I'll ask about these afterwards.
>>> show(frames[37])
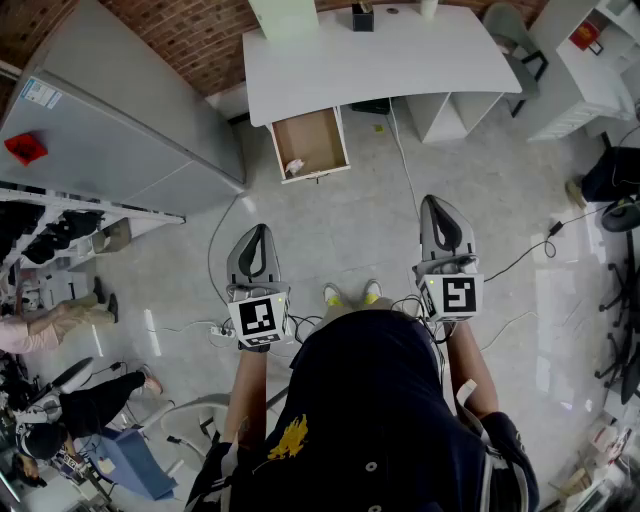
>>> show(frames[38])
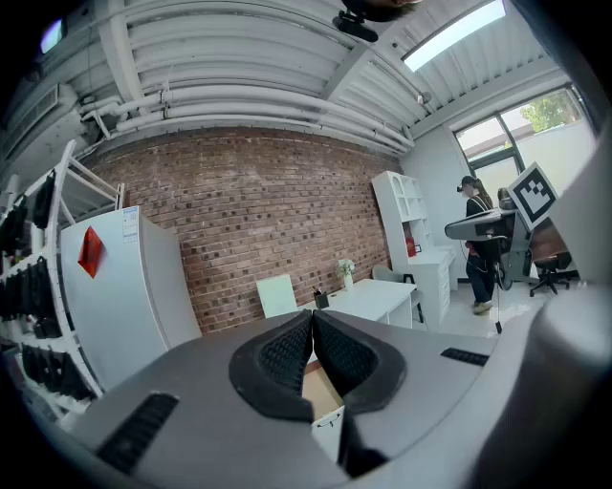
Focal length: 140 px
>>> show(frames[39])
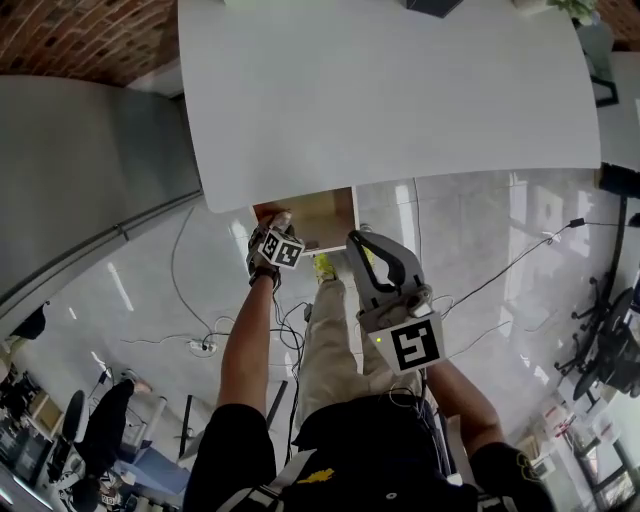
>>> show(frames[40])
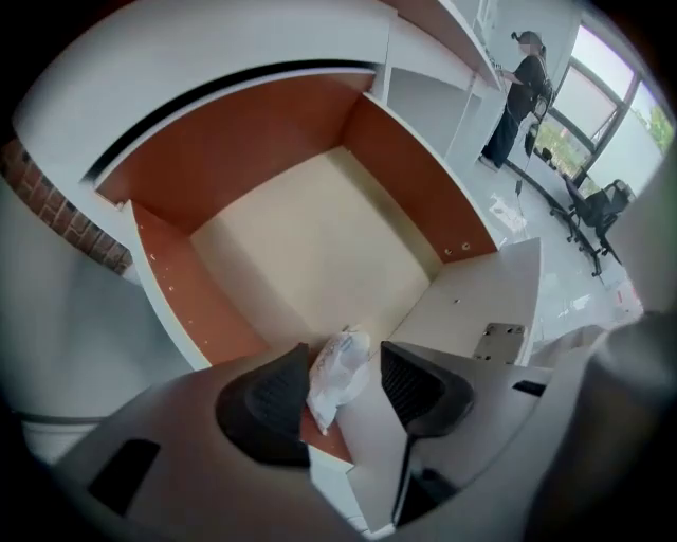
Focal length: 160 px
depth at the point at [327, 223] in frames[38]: 1.39 metres
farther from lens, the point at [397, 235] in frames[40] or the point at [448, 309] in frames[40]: the point at [397, 235] in frames[40]
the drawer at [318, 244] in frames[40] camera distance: 0.22 metres
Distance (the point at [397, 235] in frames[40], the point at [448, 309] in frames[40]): 0.13 metres
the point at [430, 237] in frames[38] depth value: 1.92 metres
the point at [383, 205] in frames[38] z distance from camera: 1.59 metres
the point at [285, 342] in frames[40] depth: 0.19 metres
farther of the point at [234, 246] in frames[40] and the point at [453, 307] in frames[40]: the point at [234, 246] in frames[40]
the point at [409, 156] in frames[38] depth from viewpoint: 2.01 metres
